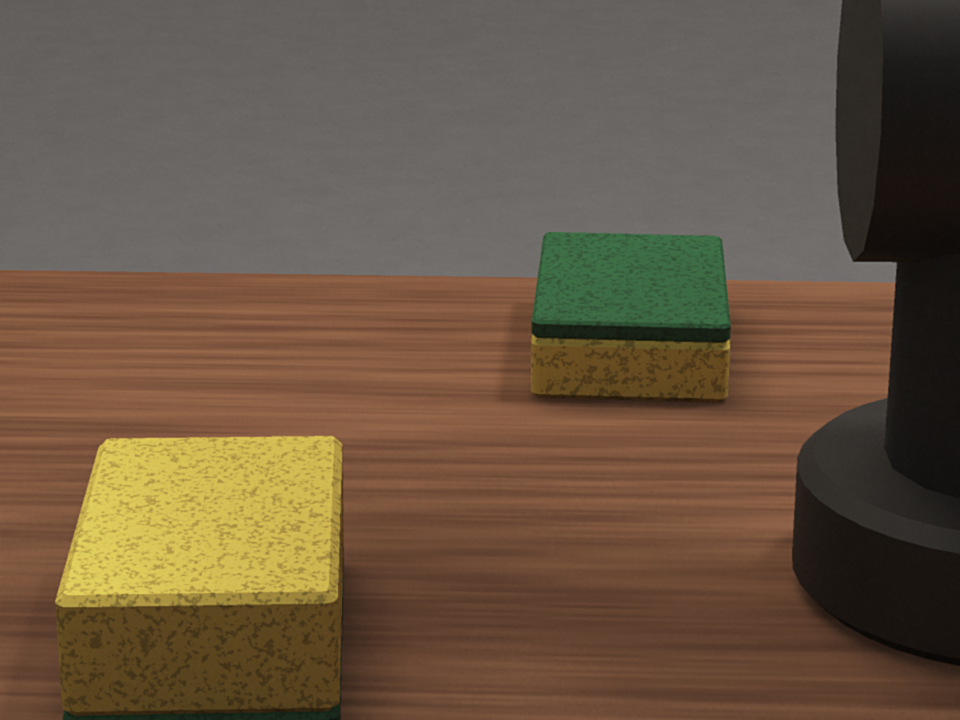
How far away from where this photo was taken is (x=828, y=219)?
10.758ft

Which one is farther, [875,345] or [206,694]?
[875,345]

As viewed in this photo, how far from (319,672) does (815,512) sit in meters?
0.136

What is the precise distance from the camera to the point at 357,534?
0.643 meters

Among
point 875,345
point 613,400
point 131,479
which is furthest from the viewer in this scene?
point 875,345

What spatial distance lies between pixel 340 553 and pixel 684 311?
0.203 meters

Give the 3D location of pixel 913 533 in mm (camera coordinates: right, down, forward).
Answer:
(103, 41, 566)

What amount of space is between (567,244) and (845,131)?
0.219 m

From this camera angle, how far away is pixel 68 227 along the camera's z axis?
322.8 centimetres

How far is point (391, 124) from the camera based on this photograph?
3754 millimetres

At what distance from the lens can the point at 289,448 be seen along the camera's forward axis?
60.5 cm

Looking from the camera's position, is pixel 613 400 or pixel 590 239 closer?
pixel 613 400

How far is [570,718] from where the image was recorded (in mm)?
547

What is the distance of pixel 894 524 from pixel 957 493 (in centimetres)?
2.1

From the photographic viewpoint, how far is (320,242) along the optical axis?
3.169m

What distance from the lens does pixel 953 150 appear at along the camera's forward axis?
0.535 m

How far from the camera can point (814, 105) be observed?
12.734 feet

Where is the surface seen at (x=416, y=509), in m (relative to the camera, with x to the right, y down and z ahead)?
(-0.018, 0.041, 0.659)

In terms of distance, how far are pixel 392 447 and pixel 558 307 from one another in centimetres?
7.6

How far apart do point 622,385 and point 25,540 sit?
0.641ft

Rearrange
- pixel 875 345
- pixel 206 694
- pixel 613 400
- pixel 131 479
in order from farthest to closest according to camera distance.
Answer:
pixel 875 345 → pixel 613 400 → pixel 131 479 → pixel 206 694

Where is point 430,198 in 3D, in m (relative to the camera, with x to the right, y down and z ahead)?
(-0.070, -0.228, 3.366)
